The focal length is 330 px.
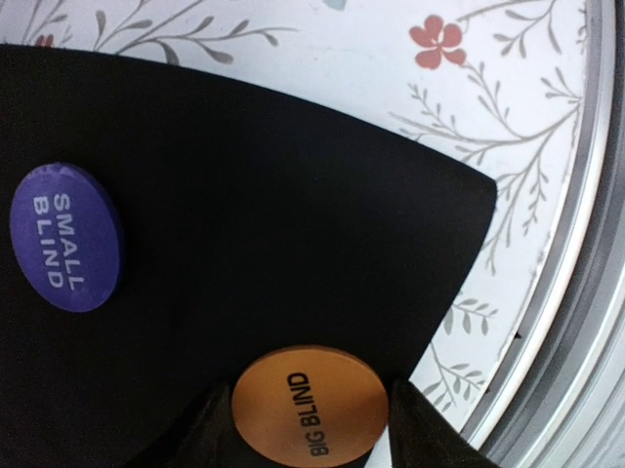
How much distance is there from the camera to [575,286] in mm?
93

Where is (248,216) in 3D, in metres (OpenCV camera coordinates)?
(-0.015, -0.003, 0.083)

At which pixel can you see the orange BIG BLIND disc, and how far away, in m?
(310, 405), 0.089 m

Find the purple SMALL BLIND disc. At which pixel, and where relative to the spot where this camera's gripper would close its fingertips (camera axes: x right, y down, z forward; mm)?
(64, 237), offset (-73, -50, -13)

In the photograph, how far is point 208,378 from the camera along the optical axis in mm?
91

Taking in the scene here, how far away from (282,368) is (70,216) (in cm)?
7.5

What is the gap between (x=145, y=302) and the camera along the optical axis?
0.283ft

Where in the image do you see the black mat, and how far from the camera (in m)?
[244,195], 0.082 m

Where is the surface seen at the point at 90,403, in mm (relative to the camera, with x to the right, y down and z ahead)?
(-81, 64, 93)

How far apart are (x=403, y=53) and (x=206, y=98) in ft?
0.180

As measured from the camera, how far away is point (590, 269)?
0.301 ft

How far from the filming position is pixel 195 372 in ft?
0.296

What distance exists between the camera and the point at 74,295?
0.084 metres

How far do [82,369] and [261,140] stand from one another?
0.098 meters

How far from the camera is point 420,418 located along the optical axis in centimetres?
6.9

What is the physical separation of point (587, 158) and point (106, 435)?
203 millimetres

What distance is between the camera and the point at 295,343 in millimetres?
88
